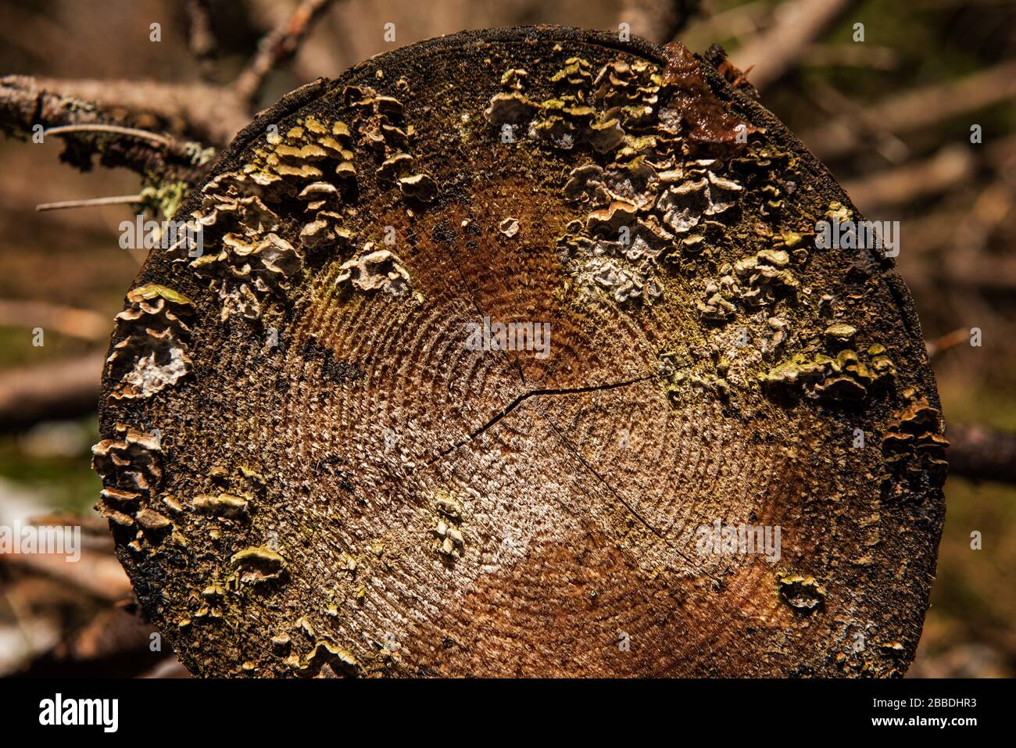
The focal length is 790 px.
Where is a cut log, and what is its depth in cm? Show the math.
Position in the image: (521, 388)
Opposite edges: (107, 369), (935, 412)
Size in the image = sqrt((935 - 107)^2 + (412 - 369)^2) = 829 px
Real size ≈ 23.8 cm
Distance = focal length * real size / size in the image = 790 * 23.8 / 829 = 22.7 cm
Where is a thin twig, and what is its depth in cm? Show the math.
Position in the image: (114, 130)
Opposite edges: (44, 131), (173, 141)
Size in the image = sqrt((173 - 44)^2 + (141 - 131)^2) = 129 px
Real size ≈ 4.5 cm
Distance = focal length * real size / size in the image = 790 * 4.5 / 129 = 27.6 cm
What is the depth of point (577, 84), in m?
0.218
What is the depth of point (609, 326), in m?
0.227
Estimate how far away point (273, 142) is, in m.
0.220
